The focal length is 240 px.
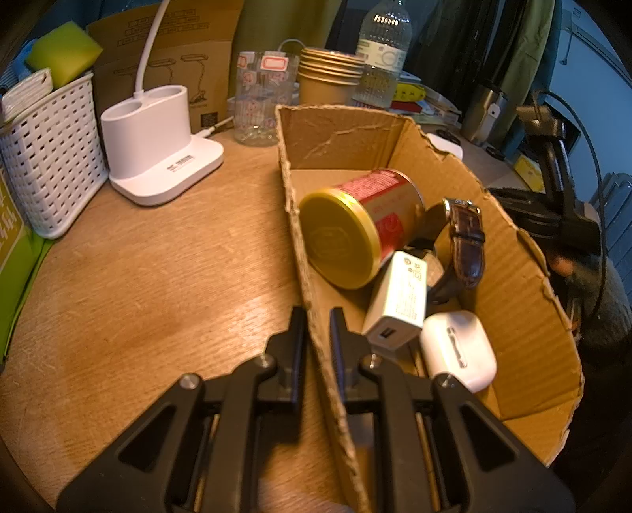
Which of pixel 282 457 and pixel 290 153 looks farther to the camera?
pixel 290 153

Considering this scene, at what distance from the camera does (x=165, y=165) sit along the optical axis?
0.580 ft

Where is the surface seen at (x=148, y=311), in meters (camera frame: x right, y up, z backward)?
(-0.095, -0.033, -0.113)

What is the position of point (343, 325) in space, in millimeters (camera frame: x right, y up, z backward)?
(13, -31, -102)

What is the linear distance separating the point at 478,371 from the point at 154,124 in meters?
0.29

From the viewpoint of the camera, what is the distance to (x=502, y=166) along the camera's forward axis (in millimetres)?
410

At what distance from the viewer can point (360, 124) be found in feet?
0.63

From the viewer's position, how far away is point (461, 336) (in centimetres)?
11.1

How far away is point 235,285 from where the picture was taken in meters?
0.14

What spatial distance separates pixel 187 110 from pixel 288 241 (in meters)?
0.17

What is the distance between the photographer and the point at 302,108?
0.17 metres

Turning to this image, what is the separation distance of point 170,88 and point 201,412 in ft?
0.86

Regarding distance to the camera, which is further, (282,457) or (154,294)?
(154,294)

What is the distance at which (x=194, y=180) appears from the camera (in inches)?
7.19

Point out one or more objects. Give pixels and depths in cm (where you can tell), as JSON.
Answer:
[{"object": "torn cardboard box", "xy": [303, 253]}, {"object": "white earbud case", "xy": [458, 351], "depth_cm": 10.4}, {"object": "white charger", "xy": [399, 304], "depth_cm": 10.4}, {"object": "brown-strapped watch", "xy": [464, 233], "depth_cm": 10.2}, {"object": "white woven basket", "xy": [47, 158]}, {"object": "glass", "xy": [262, 99]}]

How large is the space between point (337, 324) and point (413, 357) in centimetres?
5.8

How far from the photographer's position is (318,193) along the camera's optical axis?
11.5 centimetres
